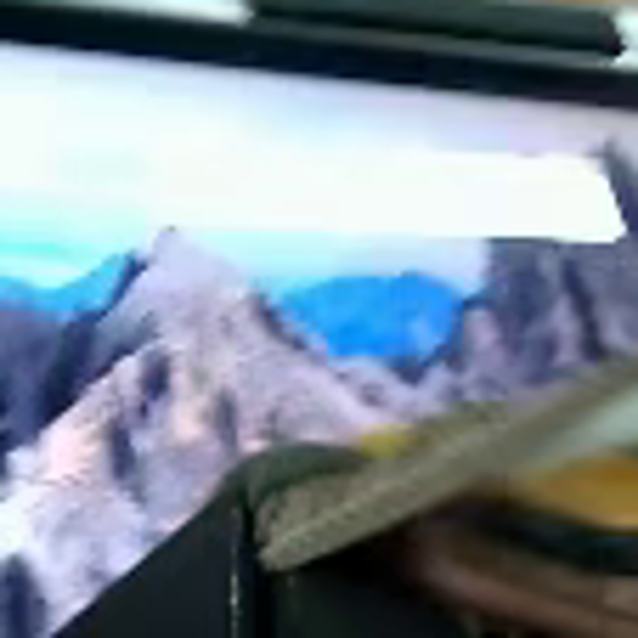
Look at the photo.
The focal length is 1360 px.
As the crow flies, the surface at (8, 172) to the surface at (494, 335) is 30 centimeters.
The actual distance between the surface at (290, 127) and the surface at (465, 369) is close to 20 centimeters.
The surface at (465, 369) appears at a camera distance of 77 centimeters.
The depth of the surface at (290, 127) is 86 centimeters.
Looking through the camera, the surface at (25, 200) is about 75 centimeters away.
From the lens, the surface at (494, 335) is about 79 centimeters away.
From where the picture was taken, the surface at (245, 189) is about 81 centimeters away.
The camera sees the surface at (8, 172) at a depth of 76 centimeters.
